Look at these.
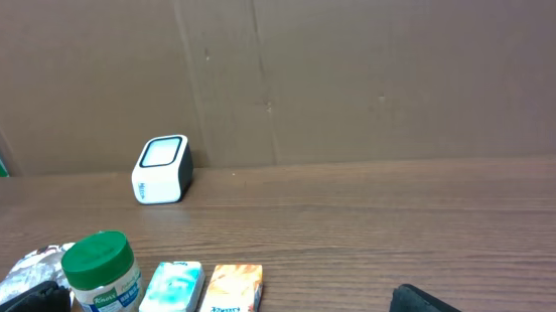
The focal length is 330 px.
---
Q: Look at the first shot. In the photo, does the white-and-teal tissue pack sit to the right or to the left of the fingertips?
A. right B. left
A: B
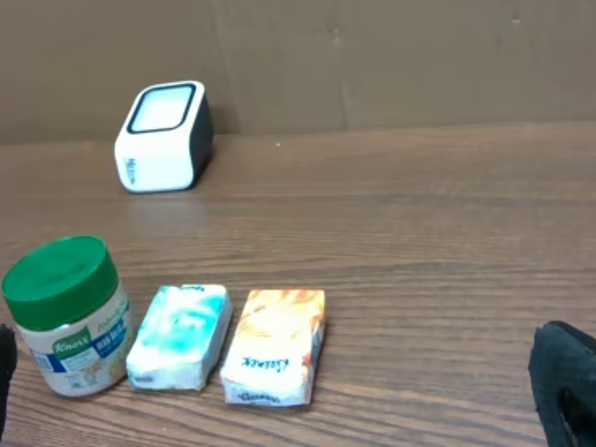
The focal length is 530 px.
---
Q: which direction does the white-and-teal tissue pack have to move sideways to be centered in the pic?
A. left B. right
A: B
